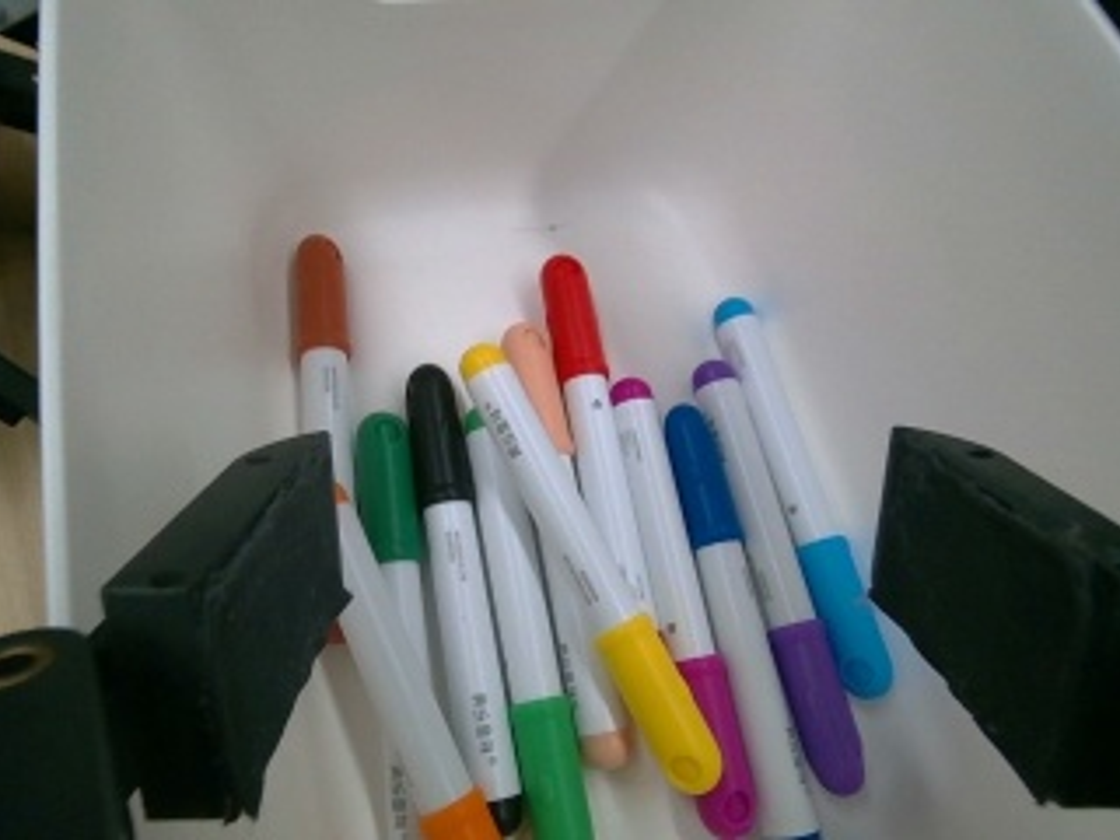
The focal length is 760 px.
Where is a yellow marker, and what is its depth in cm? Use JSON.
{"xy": [642, 666], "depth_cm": 19.9}
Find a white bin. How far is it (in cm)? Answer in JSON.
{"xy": [908, 166], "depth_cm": 19.6}
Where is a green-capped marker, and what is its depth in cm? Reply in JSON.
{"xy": [544, 726], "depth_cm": 20.0}
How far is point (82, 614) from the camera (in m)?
0.07
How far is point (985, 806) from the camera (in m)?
0.19
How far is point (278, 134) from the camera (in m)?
0.22
